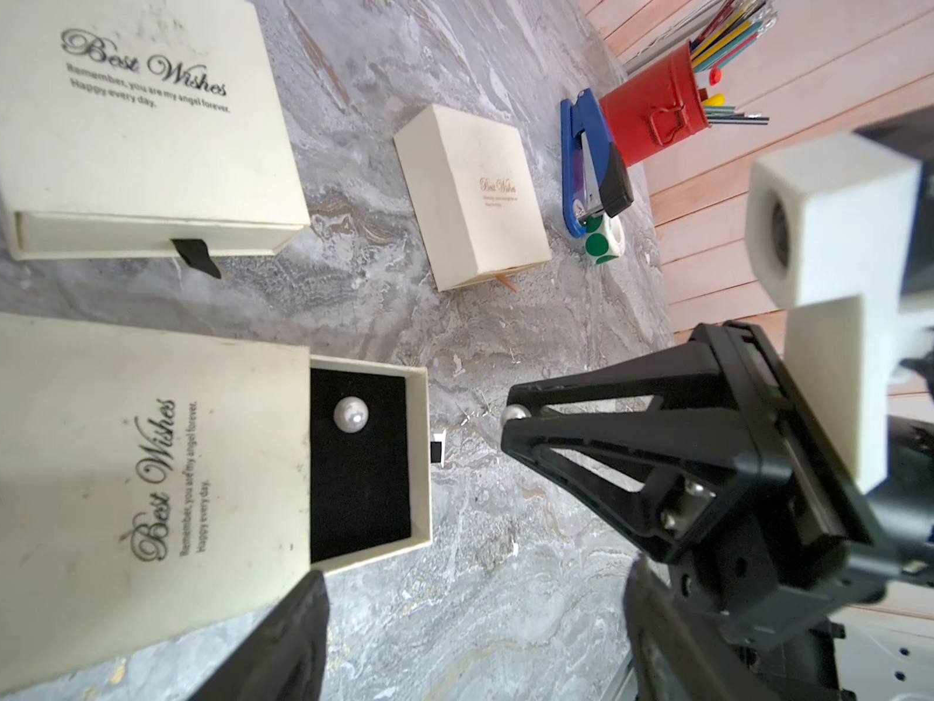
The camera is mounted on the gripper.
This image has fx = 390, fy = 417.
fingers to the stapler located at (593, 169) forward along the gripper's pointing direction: 14.3 inches.
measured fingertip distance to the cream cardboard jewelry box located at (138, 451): 3.7 inches.
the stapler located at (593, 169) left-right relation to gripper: Right.
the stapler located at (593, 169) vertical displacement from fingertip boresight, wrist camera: 2.7 inches up.
